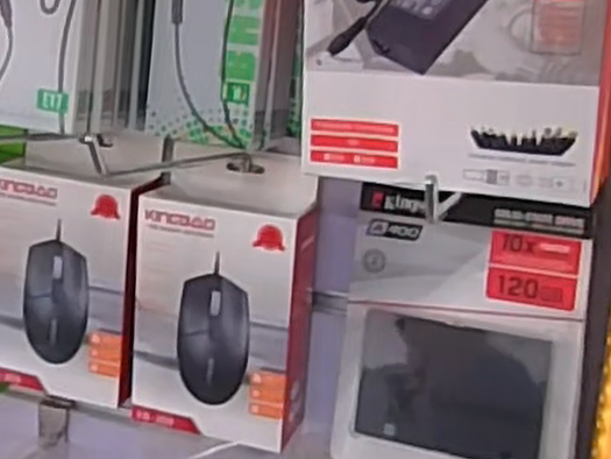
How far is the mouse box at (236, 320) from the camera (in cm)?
53.7
